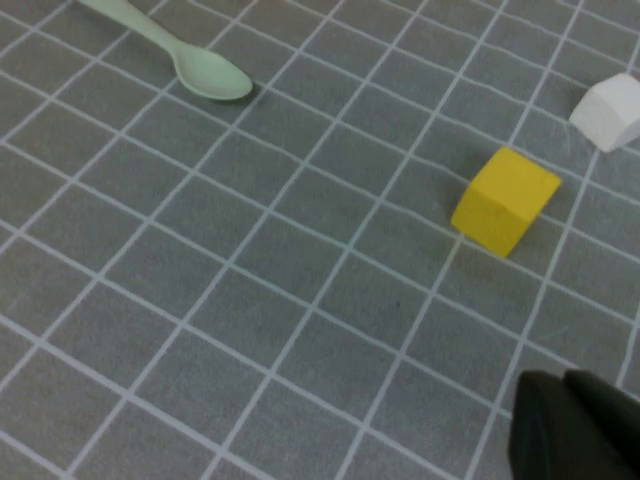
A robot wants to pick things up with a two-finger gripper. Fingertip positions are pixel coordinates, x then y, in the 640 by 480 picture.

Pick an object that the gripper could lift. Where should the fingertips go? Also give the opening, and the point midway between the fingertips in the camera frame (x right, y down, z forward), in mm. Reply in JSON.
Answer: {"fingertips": [[451, 184], [544, 243]], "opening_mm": 58, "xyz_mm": [96, -22, 326]}

